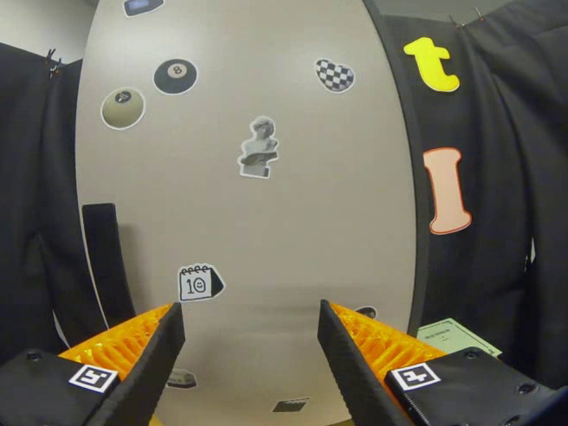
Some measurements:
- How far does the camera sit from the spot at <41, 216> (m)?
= 0.736
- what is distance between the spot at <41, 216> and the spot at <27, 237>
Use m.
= 0.131
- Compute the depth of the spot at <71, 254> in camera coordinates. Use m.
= 0.718
